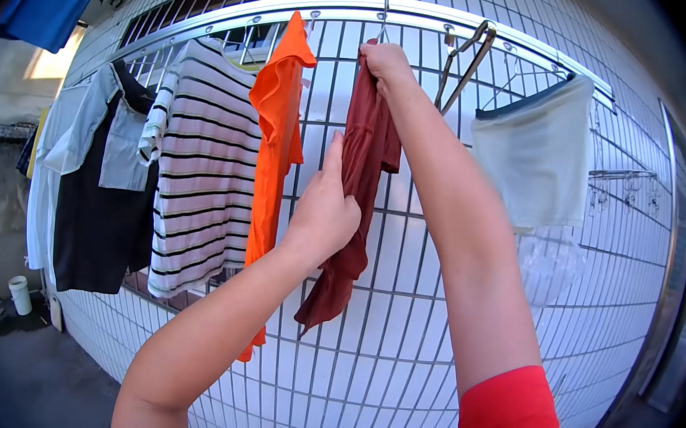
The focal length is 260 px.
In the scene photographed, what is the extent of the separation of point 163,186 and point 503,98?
992 millimetres

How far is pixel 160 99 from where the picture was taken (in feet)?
0.912

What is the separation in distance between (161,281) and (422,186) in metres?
0.423

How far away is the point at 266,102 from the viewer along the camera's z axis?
247 millimetres

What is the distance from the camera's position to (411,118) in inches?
10.03

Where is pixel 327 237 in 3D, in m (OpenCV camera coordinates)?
(-0.014, 0.021, 0.233)

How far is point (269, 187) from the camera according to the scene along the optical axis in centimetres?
29.6

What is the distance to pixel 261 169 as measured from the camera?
0.942 feet

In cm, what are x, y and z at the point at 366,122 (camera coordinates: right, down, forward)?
(2.9, -11.1, 29.4)

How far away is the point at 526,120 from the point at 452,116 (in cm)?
39.6

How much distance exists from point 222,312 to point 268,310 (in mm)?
41

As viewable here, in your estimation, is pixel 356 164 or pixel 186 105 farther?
pixel 186 105

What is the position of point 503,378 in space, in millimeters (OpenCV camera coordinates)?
(120, 118, 129)

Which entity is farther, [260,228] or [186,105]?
[186,105]

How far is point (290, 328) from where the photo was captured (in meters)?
0.812

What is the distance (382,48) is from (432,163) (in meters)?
0.172

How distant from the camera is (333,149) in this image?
28.1 cm

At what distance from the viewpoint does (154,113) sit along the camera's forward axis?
27.6 cm

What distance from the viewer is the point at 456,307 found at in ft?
0.670

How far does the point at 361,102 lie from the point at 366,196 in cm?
27.5
